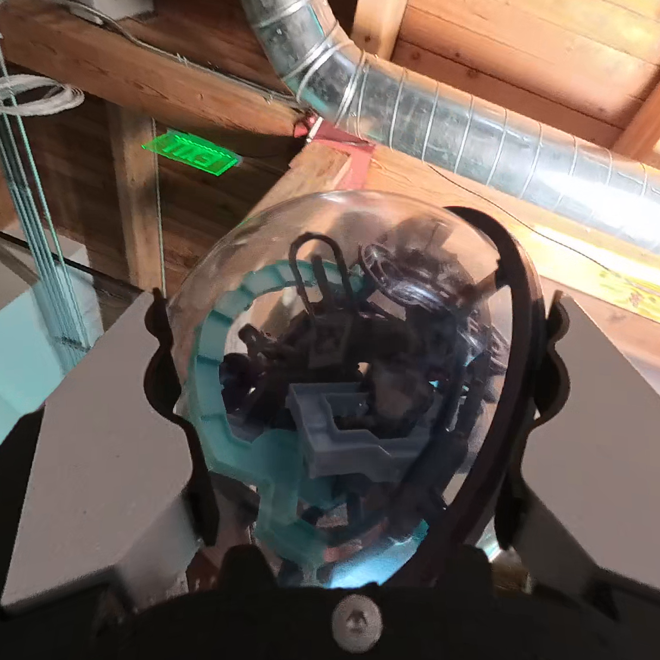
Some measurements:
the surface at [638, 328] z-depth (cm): 191
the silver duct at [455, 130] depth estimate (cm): 139
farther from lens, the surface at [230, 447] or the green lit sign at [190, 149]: green lit sign at [190, 149]
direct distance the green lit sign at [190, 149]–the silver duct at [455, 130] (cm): 129
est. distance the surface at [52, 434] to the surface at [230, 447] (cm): 5
